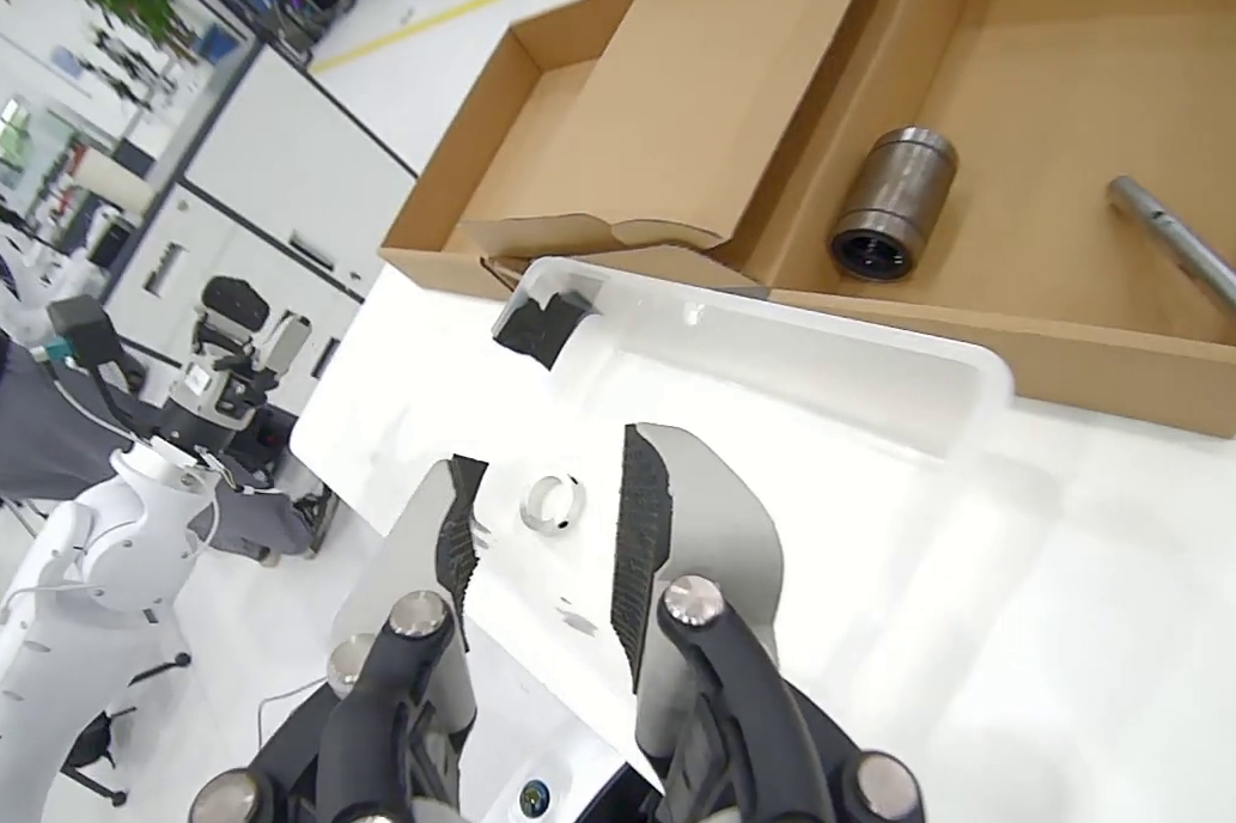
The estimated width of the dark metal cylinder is 0.051 m.
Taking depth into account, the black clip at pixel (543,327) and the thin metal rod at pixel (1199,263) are 0.354 m apart.
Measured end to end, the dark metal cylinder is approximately 0.089 m.
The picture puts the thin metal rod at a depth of 0.224 m.
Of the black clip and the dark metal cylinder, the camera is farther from the black clip.
